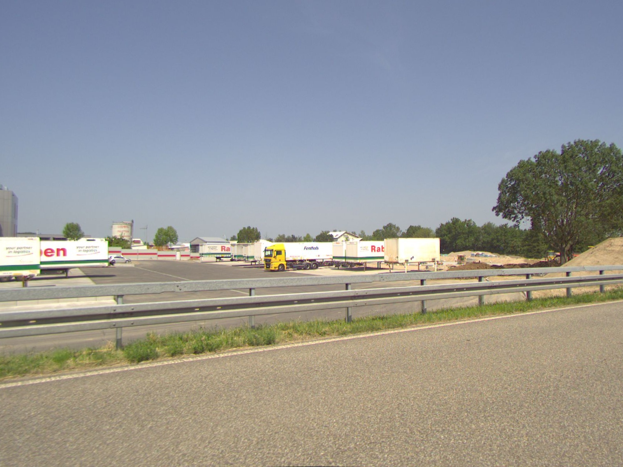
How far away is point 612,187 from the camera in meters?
32.9

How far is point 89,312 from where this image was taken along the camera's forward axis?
18.5 metres

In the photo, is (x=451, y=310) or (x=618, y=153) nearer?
(x=451, y=310)

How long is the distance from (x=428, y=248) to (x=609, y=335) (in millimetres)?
43298

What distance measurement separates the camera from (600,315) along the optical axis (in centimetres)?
785

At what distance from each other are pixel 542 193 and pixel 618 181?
20.1 ft

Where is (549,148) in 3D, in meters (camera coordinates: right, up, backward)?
(22.54, 7.66, -35.99)

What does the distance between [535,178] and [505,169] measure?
4041mm

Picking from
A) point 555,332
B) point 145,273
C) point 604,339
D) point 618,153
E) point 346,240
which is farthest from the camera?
point 346,240

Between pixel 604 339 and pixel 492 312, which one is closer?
pixel 604 339

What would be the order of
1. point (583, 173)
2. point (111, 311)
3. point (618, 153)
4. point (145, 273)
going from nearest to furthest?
point (111, 311), point (583, 173), point (618, 153), point (145, 273)

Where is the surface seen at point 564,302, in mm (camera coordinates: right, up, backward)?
(6280, -1646, -9423)

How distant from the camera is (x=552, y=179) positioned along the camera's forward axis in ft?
112

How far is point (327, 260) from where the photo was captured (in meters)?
61.4

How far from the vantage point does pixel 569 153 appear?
3463 centimetres

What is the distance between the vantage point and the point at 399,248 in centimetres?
4542

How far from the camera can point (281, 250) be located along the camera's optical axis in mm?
54528

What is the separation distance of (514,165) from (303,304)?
38726 mm

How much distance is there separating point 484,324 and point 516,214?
38.2m

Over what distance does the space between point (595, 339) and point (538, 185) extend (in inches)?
1308

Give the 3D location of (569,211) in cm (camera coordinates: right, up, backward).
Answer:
(2640, 212, -3890)

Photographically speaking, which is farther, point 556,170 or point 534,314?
point 556,170

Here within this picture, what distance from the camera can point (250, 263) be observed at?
6519cm
